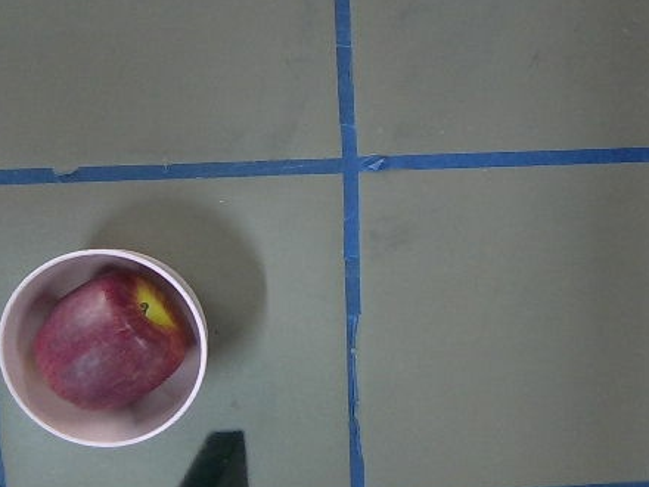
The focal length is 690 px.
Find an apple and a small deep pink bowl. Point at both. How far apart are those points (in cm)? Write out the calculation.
Apple: at (112, 338), depth ≈ 37.9 cm
Small deep pink bowl: at (133, 424), depth ≈ 41.5 cm
Difference in the image plane ≈ 5.9 cm
Depth difference = 41.5 - 37.9 = 3.6 cm
Total distance = sqrt(difference in the image plane^2 + depth difference^2) = sqrt(5.9^2 + 3.6^2) = 6.9 cm
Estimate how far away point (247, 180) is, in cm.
44.3
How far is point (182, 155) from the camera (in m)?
0.438
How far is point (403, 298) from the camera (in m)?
0.458
